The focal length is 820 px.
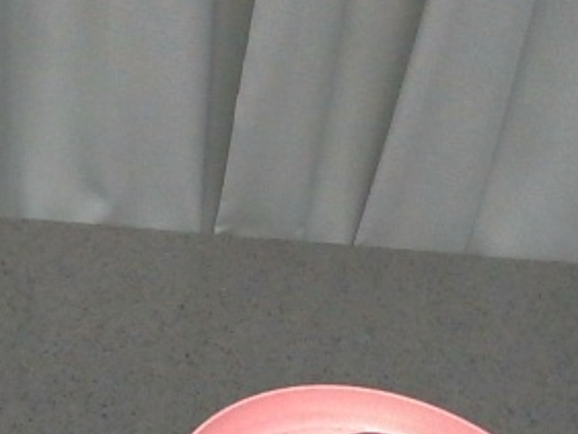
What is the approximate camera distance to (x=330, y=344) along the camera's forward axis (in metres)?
0.611

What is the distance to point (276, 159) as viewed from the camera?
706 millimetres

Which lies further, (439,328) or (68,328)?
(439,328)

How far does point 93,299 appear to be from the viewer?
614 mm

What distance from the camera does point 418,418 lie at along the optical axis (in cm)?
51.3

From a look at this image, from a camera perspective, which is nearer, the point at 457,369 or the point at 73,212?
the point at 457,369

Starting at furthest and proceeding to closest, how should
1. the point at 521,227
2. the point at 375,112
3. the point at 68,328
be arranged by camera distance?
the point at 521,227
the point at 375,112
the point at 68,328

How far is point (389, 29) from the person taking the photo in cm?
67.9

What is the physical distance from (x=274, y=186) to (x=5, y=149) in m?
0.234

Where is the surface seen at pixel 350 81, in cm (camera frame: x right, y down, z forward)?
(4.7, -10.7, 69.3)

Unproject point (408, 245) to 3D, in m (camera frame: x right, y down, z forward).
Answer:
(0.104, 0.027, 0.760)

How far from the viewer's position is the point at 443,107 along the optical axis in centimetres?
69.5

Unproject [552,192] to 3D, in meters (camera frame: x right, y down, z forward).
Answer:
(0.221, -0.019, 0.753)

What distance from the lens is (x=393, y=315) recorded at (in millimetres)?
661

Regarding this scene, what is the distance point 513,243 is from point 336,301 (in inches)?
7.76

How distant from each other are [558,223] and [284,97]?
0.273 meters

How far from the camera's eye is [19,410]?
491 millimetres

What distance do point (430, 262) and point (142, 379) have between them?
0.312 m

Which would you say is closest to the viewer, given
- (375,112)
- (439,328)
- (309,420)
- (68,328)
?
(309,420)

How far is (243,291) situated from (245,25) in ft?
0.685

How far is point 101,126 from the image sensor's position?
686 millimetres

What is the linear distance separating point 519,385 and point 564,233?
0.695ft
